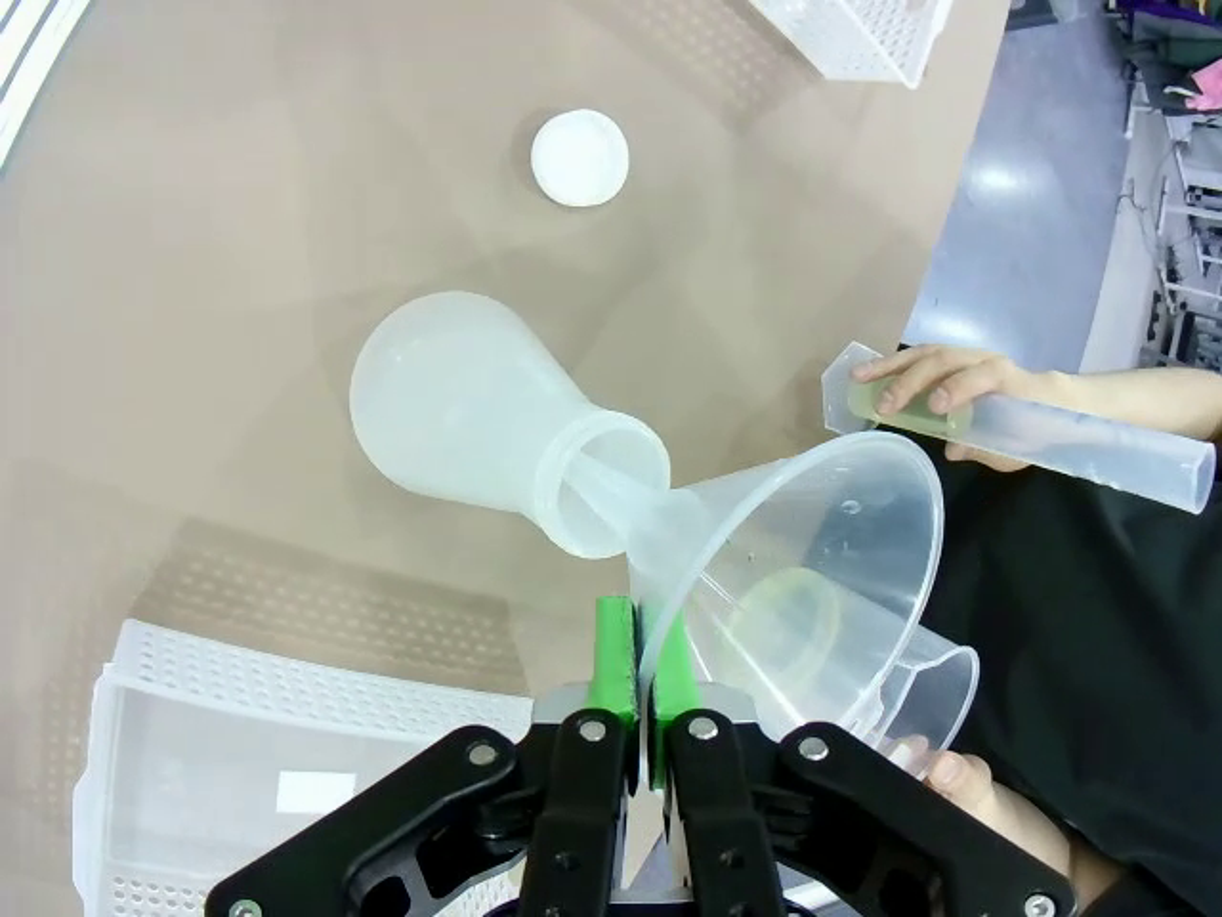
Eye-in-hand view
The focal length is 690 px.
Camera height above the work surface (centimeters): 34.2
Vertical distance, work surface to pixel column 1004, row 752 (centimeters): 20.5
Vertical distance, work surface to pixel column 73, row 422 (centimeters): 0.0
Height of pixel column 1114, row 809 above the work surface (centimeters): 30.8
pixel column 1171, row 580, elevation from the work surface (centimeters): 27.2
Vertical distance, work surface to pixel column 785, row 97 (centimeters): 0.0
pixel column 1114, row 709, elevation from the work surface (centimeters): 27.0
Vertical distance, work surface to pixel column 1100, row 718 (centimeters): 26.3
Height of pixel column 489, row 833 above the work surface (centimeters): 27.1
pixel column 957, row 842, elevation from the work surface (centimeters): 31.9
